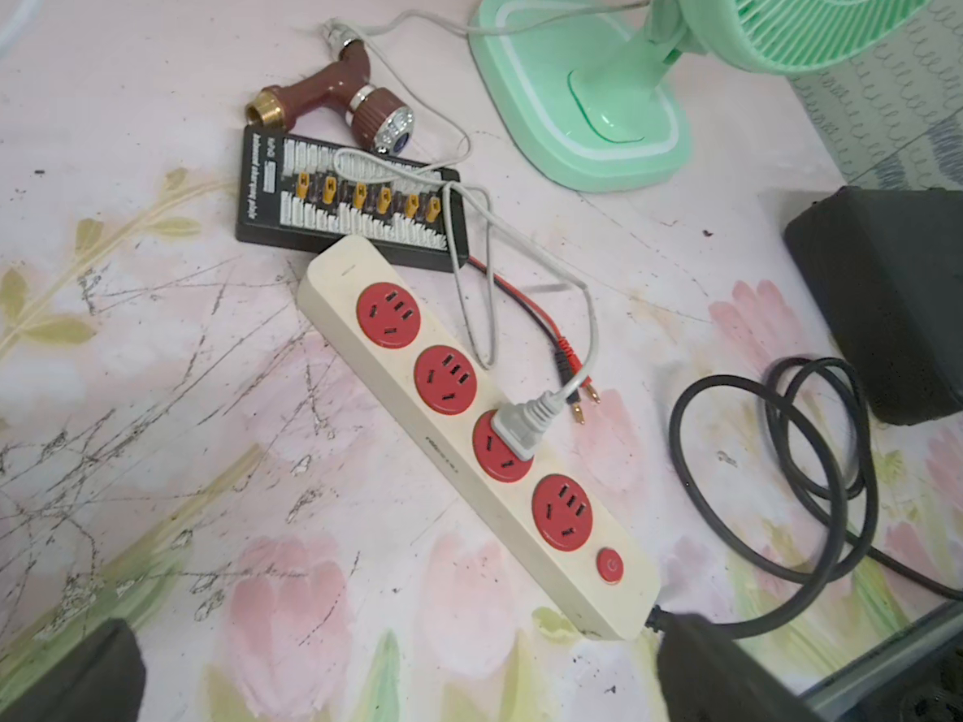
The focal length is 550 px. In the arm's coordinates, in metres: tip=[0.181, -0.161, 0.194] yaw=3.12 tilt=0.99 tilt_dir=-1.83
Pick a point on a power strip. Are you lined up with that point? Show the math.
Power strip: at (556, 528)
Going straight down, the gripper lands at: (267, 646)
Error right in the picture: about 0.138 m
Error up in the picture: about 0.050 m
Picture right, in the arm's axes = (cos(yaw), sin(yaw)) = (cos(3.12), sin(3.12)) = (-1.000, 0.022)
Picture up, in the arm's axes = (-sin(yaw), cos(yaw)) = (-0.022, -1.000)
Move = error right * picture right + error up * picture up = 0.138 * (-1.000, 0.022) + 0.050 * (-0.022, -1.000) = (-0.139, -0.047) m
New position = tip + move = (0.181, -0.161) + (-0.139, -0.047) = (0.042, -0.208) m
Length of the move = sqrt((-0.139)^2 + (-0.047)^2) = 0.147 m
Lined up (within 0.02 m)? 0.147 >= 0.02, so no
